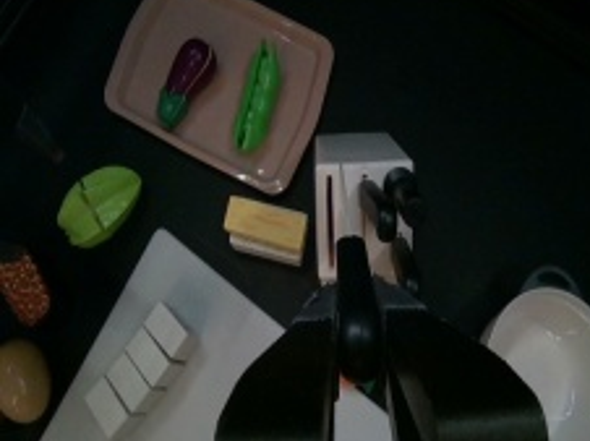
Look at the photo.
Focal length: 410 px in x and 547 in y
If the eggplant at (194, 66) slid sideways at a constant speed, which way, right or left, would get it out of the photo later? -> right
If the eggplant and the yellow block at (283, 228) traded places, would the yellow block at (283, 228) end up to the right or left of the eggplant? -> left
